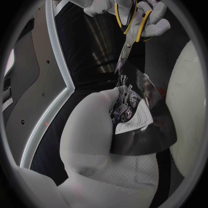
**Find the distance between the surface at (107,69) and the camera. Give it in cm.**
116.2 centimetres.

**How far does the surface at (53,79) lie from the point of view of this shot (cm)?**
108.3 centimetres.

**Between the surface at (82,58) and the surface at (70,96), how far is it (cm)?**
92.8 centimetres.

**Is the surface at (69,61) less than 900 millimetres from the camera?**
No.

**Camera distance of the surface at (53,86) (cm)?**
112.4 centimetres.

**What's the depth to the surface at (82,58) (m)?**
1.143 metres.

